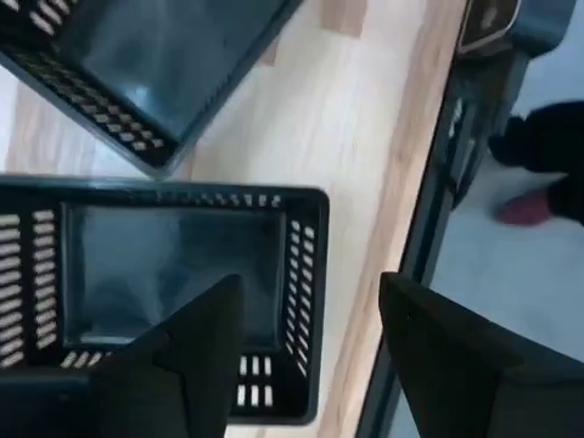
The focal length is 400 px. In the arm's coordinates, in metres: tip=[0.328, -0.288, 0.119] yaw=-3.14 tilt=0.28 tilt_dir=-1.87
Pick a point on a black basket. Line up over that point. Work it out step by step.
Black basket: at (99, 251)
Going straight down, the gripper lands at: (275, 239)
Error right in the image: about -0.101 m
Error up in the image: about -0.006 m
Image right, in the arm's axes = (cos(yaw), sin(yaw)) = (cos(-3.14), sin(-3.14)) = (-1.000, -0.002)
Image up, in the arm's axes = (-sin(yaw), cos(yaw)) = (0.002, -1.000)
Move = error right * image right + error up * image up = -0.101 * (-1.000, -0.002) + (-0.006) * (0.002, -1.000) = (0.101, 0.006) m
Target = tip + move = (0.328, -0.288) + (0.101, 0.006) = (0.429, -0.282) m
Length of the move = sqrt(0.101^2 + 0.006^2) = 0.101 m
Lined up before the move (within 0.02 m)? 0.101 >= 0.02, so no
